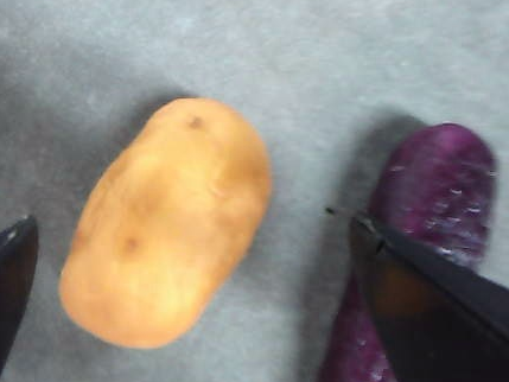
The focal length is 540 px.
The potato, length end to end?
A) 17.0 centimeters
B) 9.3 centimeters
B
If I'm looking through this camera, how far away is the potato?
A) 4.1 centimeters
B) 17.5 centimeters
C) 8.5 centimeters
B
the potato how wide
A) 3.3 centimeters
B) 5.6 centimeters
C) 1.2 centimeters
D) 2.0 centimeters
B
